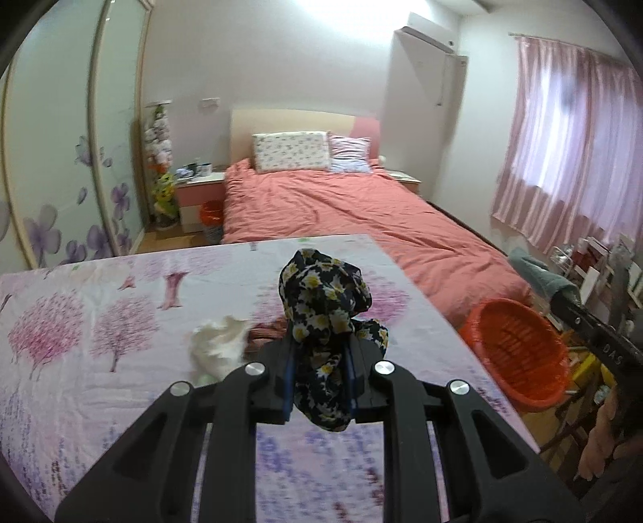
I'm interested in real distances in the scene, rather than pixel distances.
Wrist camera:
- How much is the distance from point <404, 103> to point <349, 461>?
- Around 296 cm.
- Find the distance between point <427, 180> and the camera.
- Around 289 cm.
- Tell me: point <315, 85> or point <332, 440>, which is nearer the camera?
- Point <332, 440>.
